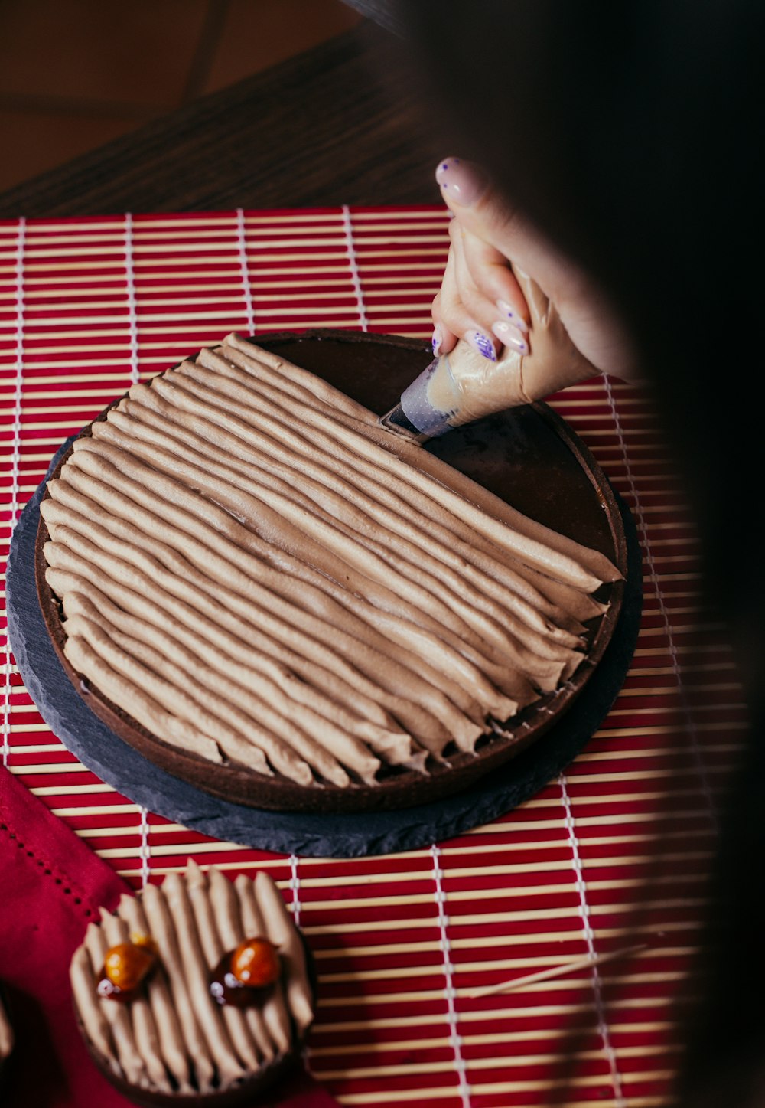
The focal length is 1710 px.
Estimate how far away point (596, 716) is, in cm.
71.2
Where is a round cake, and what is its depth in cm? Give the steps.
Location: (323, 576)
Edge pixels: (40, 545), (616, 612)
Span in pixels = √((616 - 40)² + (612 - 545)²) = 580 px
True span ≈ 23.5 cm
Distance from the camera = focal length × true span / span in pixels = 1710 × 23.5 / 580 = 69.3 cm
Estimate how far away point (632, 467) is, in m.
0.82
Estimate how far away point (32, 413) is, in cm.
82.7
